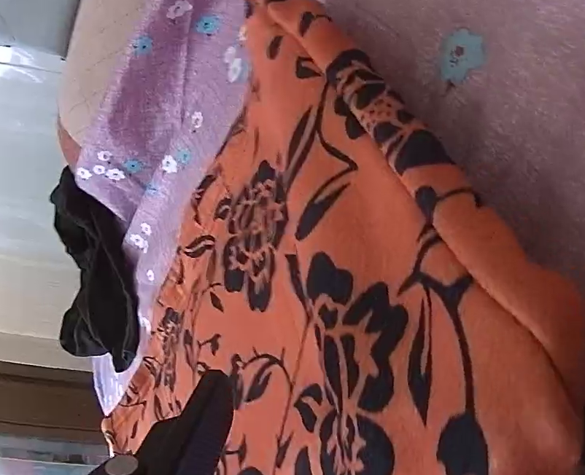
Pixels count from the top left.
> How far does the camera sit from the surface at (553, 175) (centimeters)?
About 10.5 centimeters.
> Need depth of the surface at (202, 71) from the camera. Give it in centimeters.
About 45.3 centimeters.
> Can you measure the surface at (551, 3) to the surface at (89, 143) (centimeters)?
About 55.3 centimeters.
